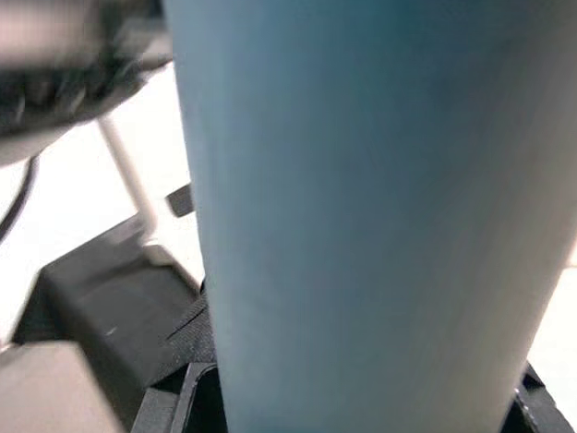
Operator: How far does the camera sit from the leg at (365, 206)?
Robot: 0.043 metres
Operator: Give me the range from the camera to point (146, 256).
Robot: 0.527 metres
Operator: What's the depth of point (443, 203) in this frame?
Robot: 0.042 metres
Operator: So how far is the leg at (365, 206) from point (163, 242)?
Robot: 0.450 metres
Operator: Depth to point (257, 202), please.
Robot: 0.047 metres
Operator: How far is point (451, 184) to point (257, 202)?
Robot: 0.023 metres
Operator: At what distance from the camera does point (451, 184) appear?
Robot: 0.041 metres
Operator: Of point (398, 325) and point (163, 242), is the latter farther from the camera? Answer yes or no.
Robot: Yes
